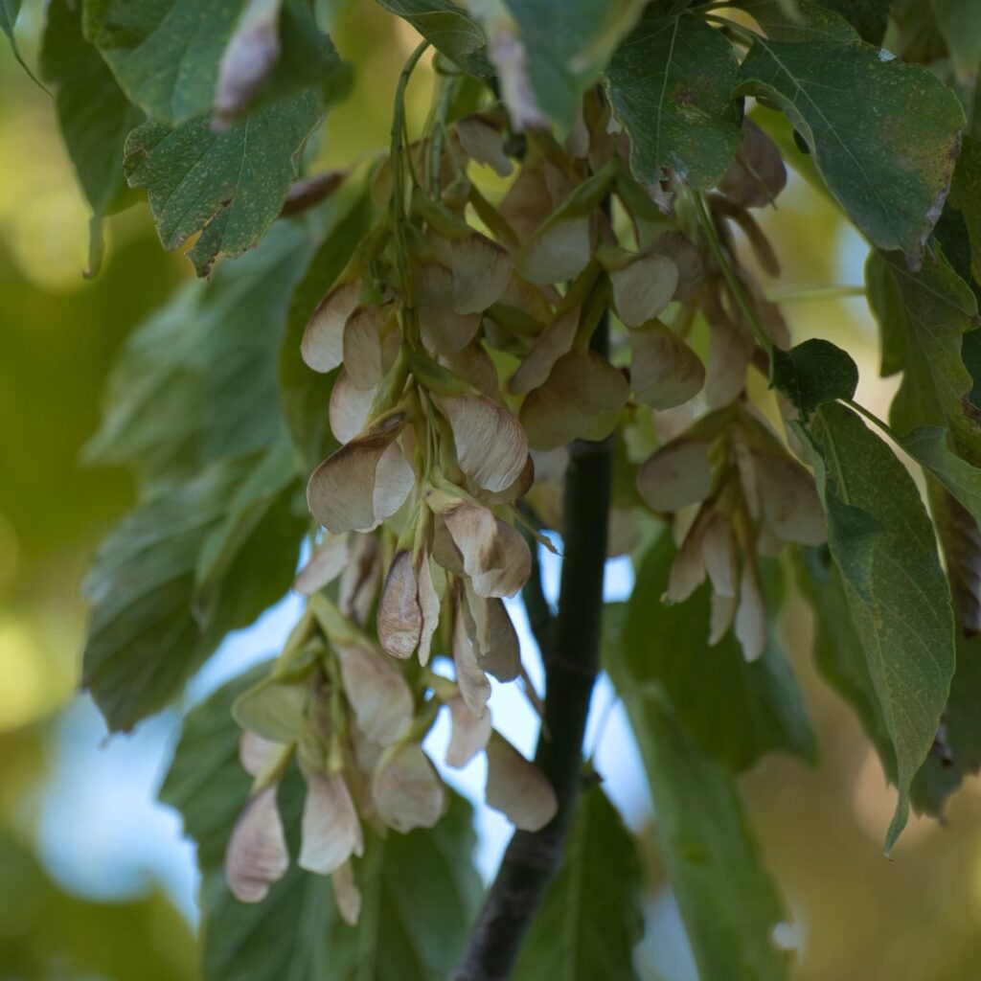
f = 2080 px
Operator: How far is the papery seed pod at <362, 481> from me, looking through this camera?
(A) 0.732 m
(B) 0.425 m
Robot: B
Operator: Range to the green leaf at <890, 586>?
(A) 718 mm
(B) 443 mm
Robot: B
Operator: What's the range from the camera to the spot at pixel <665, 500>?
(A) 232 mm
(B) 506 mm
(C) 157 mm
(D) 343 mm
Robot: B
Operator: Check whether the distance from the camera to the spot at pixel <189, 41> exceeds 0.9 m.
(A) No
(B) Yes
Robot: A
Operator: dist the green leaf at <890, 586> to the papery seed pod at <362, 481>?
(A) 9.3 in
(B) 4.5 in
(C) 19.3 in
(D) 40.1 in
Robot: B
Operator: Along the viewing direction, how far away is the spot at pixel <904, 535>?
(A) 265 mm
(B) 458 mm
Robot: B
